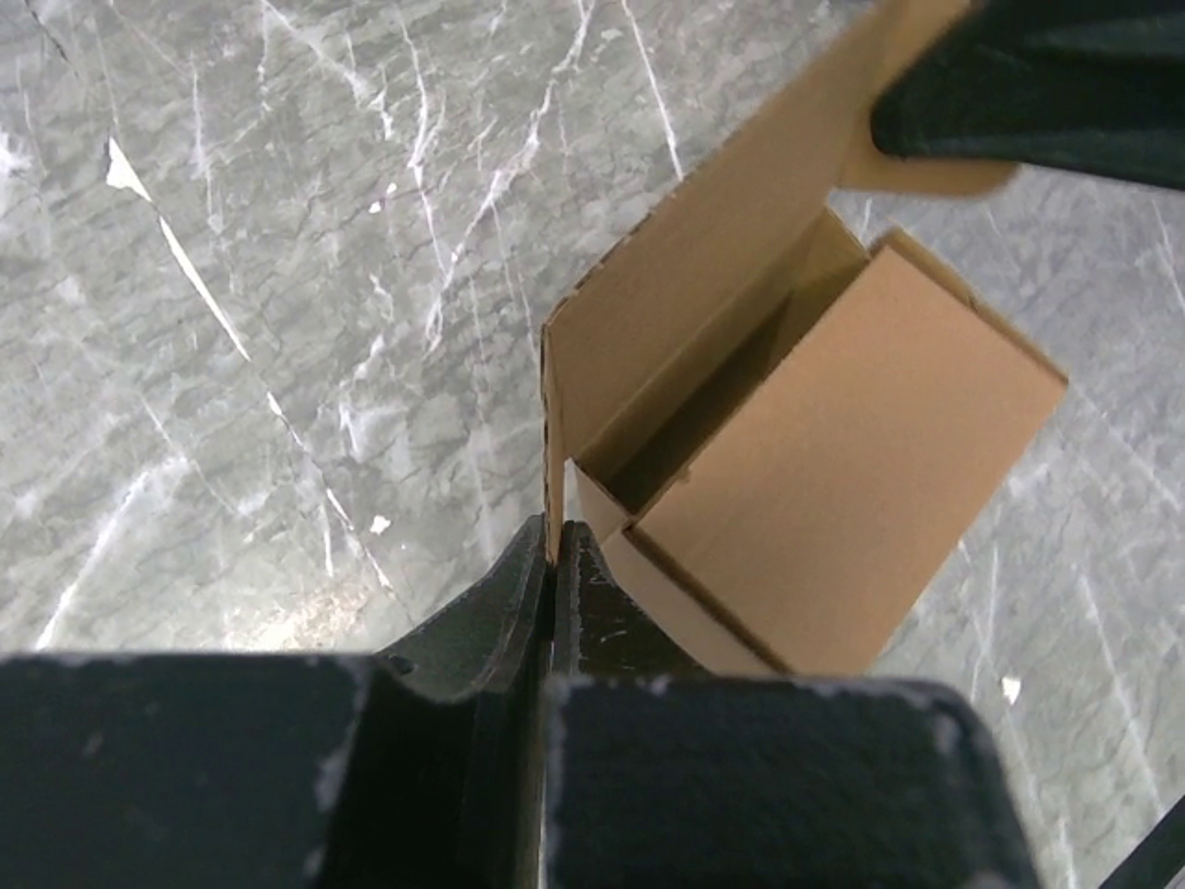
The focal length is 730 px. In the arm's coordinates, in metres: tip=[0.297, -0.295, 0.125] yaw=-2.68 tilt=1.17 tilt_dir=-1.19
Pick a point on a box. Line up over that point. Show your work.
Box: at (787, 408)
Going straight down, the gripper lands at: (517, 586)
Error right in the image ≈ 0.055 m
Error up in the image ≈ 0.034 m
Image right, in the arm's axes = (cos(yaw), sin(yaw)) = (cos(-2.68), sin(-2.68)) = (-0.895, -0.445)
Image up, in the arm's axes = (-sin(yaw), cos(yaw)) = (0.445, -0.895)
Move = error right × image right + error up × image up = 0.055 × (-0.895, -0.445) + 0.034 × (0.445, -0.895) = (-0.034, -0.055) m
New position = tip + move = (0.297, -0.295) + (-0.034, -0.055) = (0.263, -0.350) m
Length of the move = √((-0.034)² + (-0.055)²) = 0.065 m
Lined up before moving (within 0.02 m)? 0.065 ≥ 0.02, so no
